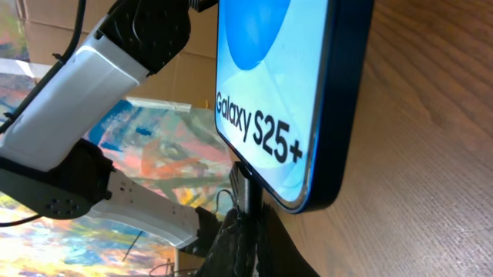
For the fingers to line up with the phone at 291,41, the hand should shift 1.0 cm right.
In the gripper frame, the vertical correction needed to align with the phone is 6.8 cm up.
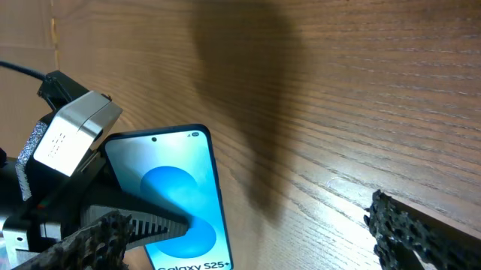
For the fingers to line up with the phone, the hand should shift 5.5 cm left.
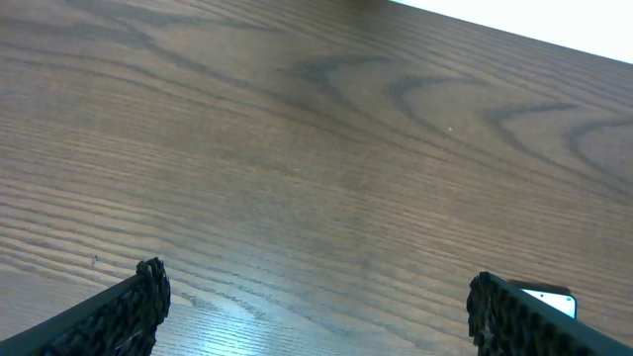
For the fingers to line up with the phone at 555,296, the hand should shift 24.1 cm right.
